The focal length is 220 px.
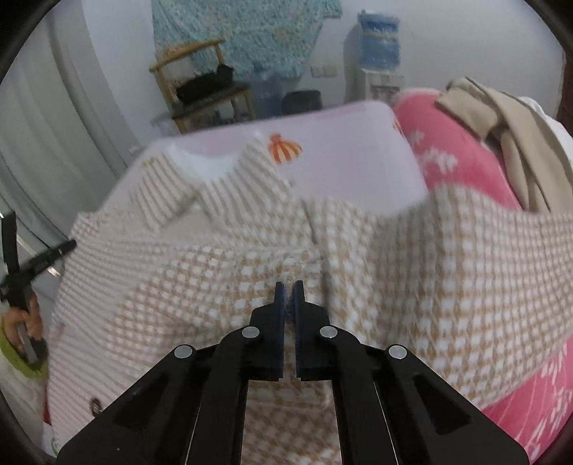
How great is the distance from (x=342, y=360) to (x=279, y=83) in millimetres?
1567

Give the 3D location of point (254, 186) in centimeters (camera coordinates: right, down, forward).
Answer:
(-3.7, -4.9, 21.6)

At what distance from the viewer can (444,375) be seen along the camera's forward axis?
8.1cm

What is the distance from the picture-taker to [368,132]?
0.281m

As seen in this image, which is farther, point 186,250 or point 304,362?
point 186,250

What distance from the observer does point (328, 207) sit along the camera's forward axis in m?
0.178

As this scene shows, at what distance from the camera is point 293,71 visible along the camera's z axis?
1159mm

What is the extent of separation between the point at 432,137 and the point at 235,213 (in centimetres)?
28.8

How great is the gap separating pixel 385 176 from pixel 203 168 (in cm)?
22.6

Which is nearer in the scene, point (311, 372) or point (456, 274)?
point (311, 372)

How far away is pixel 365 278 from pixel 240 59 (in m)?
1.584

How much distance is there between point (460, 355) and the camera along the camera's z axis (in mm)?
82

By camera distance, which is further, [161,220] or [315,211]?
[161,220]

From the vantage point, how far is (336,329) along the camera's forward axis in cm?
8.0

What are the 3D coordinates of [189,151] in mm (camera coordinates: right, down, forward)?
(-193, -157, 361)

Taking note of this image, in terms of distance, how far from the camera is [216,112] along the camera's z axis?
133.4 cm

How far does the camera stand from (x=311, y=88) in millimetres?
1285

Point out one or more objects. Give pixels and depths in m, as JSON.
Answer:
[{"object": "pink patterned blanket", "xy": [448, 143], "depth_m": 0.233}, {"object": "coat", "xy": [448, 286], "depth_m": 0.102}]
